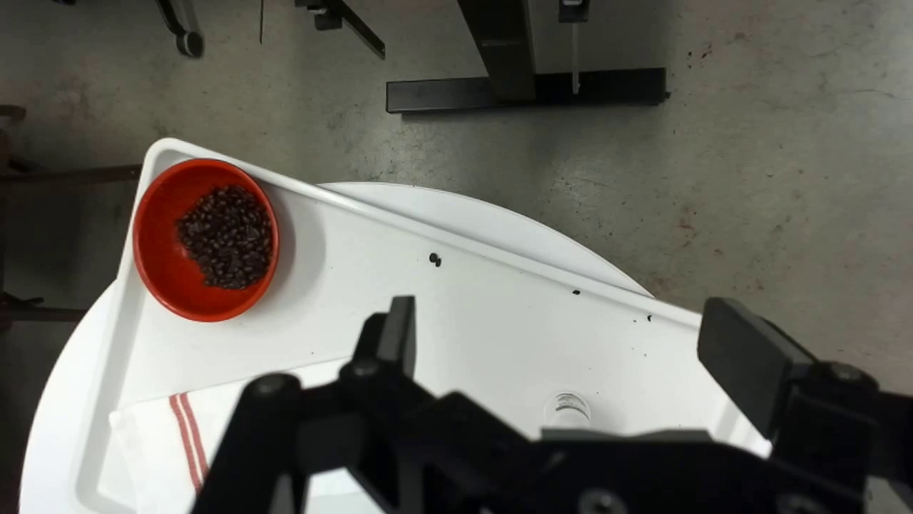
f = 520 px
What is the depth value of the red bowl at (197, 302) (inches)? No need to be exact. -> 22 inches
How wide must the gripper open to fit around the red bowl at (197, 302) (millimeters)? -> 152 millimeters
